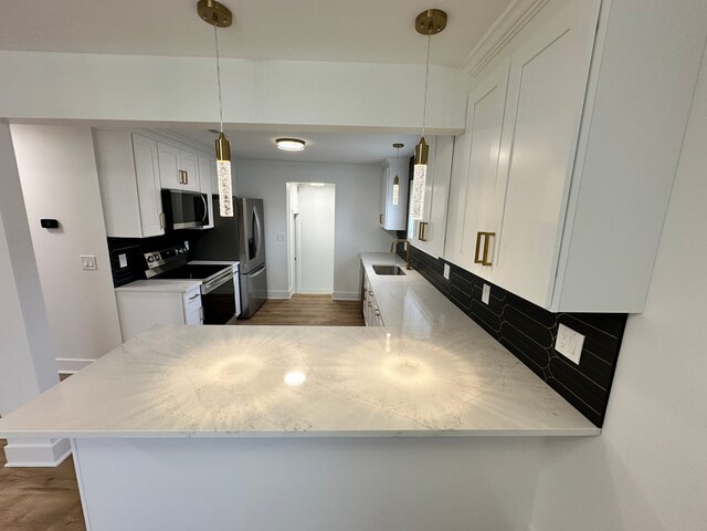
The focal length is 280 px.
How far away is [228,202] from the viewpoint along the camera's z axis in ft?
3.80

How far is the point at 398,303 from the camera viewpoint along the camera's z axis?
2332 mm

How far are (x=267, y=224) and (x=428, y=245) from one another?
3.61m

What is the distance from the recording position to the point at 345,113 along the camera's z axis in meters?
1.50

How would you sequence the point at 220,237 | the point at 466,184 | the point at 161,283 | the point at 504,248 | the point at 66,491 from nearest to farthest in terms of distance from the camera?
the point at 504,248 → the point at 466,184 → the point at 66,491 → the point at 161,283 → the point at 220,237

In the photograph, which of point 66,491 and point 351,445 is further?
point 66,491

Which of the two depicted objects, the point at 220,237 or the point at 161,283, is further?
the point at 220,237

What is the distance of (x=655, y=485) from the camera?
792 mm

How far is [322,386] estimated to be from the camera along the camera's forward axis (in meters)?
1.17

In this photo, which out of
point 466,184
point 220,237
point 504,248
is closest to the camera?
point 504,248

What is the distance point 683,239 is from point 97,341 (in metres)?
4.11

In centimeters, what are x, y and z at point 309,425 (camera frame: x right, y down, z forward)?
(-15, 55, 96)

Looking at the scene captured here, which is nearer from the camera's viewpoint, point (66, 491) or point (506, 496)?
point (506, 496)

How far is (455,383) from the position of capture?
1.21 metres

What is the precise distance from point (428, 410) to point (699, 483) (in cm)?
68

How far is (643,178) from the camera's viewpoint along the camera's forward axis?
776 mm

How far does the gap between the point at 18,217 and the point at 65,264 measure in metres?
1.21

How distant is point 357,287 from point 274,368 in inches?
154

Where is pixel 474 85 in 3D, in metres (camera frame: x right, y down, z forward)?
(0.62, -0.92, 1.43)

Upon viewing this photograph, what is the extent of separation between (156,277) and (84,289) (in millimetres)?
600

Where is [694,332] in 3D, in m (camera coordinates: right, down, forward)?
(0.88, 0.17, 0.72)

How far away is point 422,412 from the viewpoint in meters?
1.03

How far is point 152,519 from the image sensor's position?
1167mm
